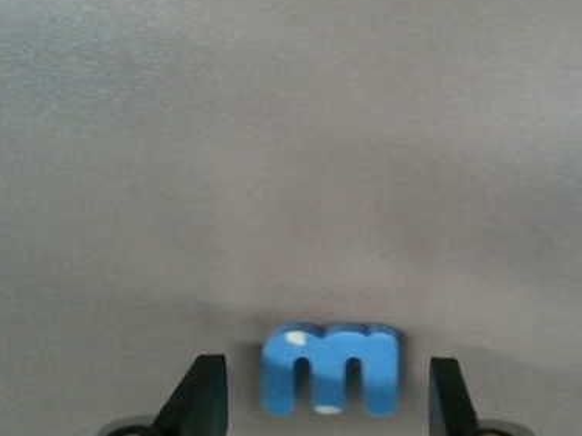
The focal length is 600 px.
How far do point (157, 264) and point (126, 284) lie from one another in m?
0.01

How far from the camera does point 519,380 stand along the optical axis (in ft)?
0.54

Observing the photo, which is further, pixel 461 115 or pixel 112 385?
pixel 112 385

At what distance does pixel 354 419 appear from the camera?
6.77 inches

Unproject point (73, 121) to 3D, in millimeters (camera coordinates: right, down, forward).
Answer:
(-57, -26, 166)

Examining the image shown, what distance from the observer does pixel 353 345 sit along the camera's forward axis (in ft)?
0.53

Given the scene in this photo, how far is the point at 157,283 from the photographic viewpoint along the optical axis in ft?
0.56

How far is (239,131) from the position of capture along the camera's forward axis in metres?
0.16

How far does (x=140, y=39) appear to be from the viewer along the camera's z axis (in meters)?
0.16

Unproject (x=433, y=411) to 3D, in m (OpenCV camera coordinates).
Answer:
(0.035, 0.047, 0.146)

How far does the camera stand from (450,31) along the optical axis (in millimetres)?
150

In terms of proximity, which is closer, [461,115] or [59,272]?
[461,115]

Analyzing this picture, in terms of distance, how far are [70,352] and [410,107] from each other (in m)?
0.12

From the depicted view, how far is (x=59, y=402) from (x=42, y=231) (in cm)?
4.9

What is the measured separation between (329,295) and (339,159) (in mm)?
38

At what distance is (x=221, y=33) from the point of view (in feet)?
0.52

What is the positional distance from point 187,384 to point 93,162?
6.4cm

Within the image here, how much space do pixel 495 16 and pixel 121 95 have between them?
3.95 inches

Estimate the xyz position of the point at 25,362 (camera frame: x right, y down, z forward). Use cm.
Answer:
(-7.3, 4.0, 18.0)

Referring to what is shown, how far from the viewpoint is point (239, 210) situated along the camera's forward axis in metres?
0.17
